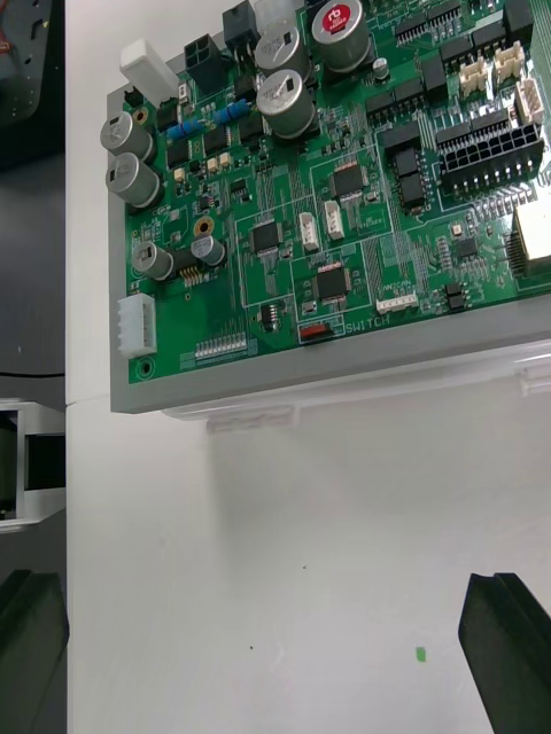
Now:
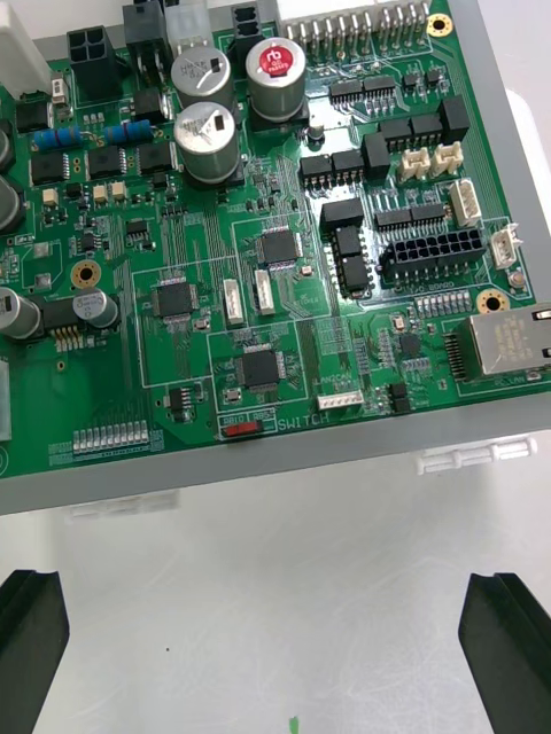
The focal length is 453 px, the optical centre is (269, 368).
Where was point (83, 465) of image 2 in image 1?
[202, 367]
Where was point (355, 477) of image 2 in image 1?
[486, 423]
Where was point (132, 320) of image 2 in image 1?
[235, 257]
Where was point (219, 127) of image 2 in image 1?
[290, 88]
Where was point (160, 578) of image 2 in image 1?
[298, 508]
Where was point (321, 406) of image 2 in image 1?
[380, 310]
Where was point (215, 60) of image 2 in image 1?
[287, 34]
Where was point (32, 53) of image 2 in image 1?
[164, 71]
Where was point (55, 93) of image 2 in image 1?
[181, 96]
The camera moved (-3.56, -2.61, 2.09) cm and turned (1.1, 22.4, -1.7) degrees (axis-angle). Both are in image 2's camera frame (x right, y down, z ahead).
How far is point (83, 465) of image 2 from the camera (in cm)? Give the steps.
In image 1: (202, 367)
Lens distortion: small
With the camera's turn undone = (202, 367) rotated by (-1.1, -22.4, 1.7) degrees = (-1, 371)
Shift in y = 371 - 465 = -94 px
Pixels from centre = 371 - 368 = 3 px
Depth = (focal length * move down - pixels from centre * move ahead) / shift = (453 * (-2.61) - 3 * 2.09) / (-94) = (-1182.33 - 6.27) / (-94) = -1188.6 / (-94) = 12.6 cm
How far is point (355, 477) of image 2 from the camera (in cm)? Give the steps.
In image 1: (486, 423)
Lens distortion: small
With the camera's turn undone = (486, 423) rotated by (-1.1, -22.4, 1.7) degrees = (293, 430)
Shift in x = 293 - 355 = -62 px
Pixels from centre = 293 - 269 = 24 px
Depth = (focal length * move right - pixels from centre * move ahead) / shift = (453 * (-3.56) - 24 * 2.09) / (-62) = (-1612.68 - 50.16) / (-62) = -1662.84 / (-62) = 26.8 cm
